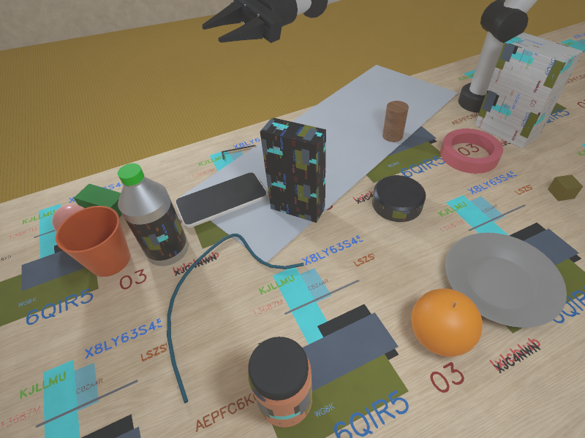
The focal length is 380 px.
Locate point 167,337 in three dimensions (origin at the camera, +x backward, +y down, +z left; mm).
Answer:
(-518, 161, 170)

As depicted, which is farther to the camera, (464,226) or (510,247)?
(464,226)

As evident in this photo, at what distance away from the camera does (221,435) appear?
44.0 centimetres

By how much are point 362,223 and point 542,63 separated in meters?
0.404

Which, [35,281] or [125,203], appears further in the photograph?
[35,281]

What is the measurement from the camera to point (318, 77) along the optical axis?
2.676 meters

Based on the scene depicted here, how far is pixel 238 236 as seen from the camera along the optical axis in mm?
629

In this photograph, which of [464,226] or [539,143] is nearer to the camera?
[464,226]

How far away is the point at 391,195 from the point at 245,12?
0.417 m

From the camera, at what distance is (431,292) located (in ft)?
1.569

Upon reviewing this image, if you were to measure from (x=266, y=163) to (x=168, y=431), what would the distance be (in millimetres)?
379

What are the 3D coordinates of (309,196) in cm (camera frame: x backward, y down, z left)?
(-60.3, -3.6, -2.7)

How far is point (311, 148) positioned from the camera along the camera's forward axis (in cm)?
53.1

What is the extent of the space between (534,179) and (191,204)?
0.615 m

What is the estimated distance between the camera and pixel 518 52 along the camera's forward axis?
66.2 centimetres

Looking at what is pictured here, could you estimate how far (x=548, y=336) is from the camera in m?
0.496

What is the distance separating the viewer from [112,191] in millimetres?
680
